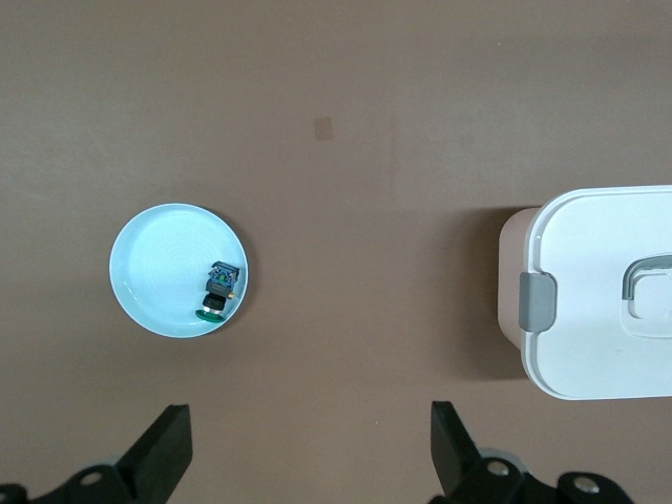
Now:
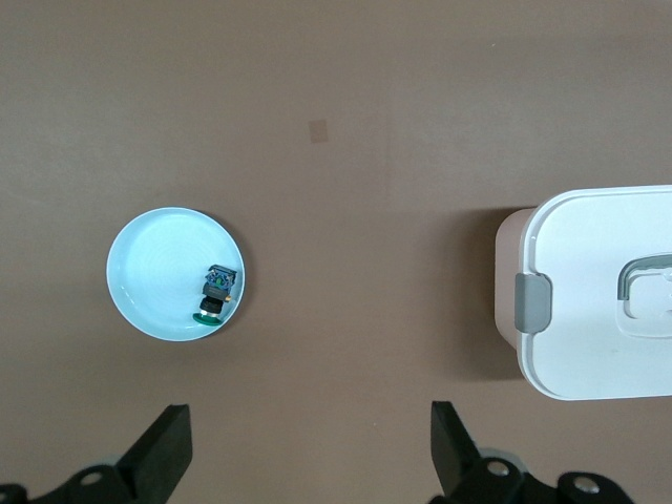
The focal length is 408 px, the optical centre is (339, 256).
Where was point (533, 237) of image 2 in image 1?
[538, 237]
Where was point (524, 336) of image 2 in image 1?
[528, 335]
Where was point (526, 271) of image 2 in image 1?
[531, 270]
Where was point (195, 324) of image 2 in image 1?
[198, 321]
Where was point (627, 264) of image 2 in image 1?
[632, 263]
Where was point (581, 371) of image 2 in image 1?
[585, 370]
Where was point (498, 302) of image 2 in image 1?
[501, 302]
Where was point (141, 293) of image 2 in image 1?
[143, 289]
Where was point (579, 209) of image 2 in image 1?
[584, 208]
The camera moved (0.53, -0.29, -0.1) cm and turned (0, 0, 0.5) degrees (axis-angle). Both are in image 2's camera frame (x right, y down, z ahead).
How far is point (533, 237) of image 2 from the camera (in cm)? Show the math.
Same point in image 1: (538, 237)
Lens distortion: small
Corrected for the turn = (538, 237) rotated by (0, 0, -0.5) degrees = (538, 235)
Parallax in x = 538 - 533 = 5 px, too small to triangulate
Depth ≈ 42.6 cm
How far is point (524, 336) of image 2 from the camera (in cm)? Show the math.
Same point in image 1: (528, 335)
Lens distortion: small
Corrected for the turn = (528, 335) rotated by (0, 0, -0.5) degrees = (529, 333)
Parallax in x = 529 - 524 = 5 px, too small to triangulate
Depth ≈ 44.1 cm
